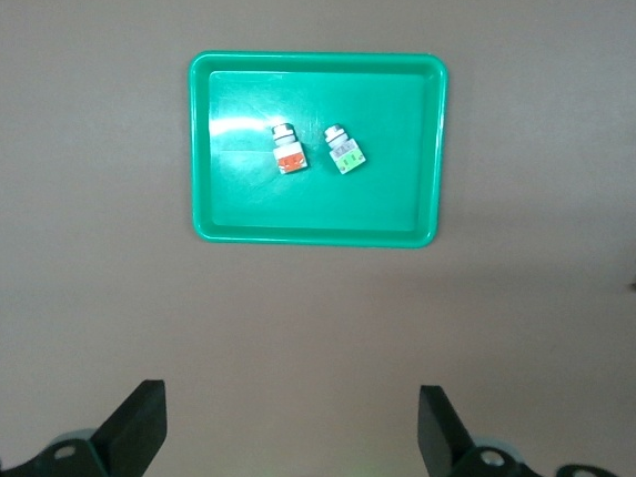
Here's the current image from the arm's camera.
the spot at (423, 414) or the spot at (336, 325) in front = The spot at (423, 414).
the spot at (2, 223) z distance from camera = 634 millimeters.
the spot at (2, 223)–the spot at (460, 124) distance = 675 millimeters.
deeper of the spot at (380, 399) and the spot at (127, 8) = The spot at (380, 399).
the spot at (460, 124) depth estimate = 587 millimeters.
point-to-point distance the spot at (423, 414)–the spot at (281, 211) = 491 millimeters.
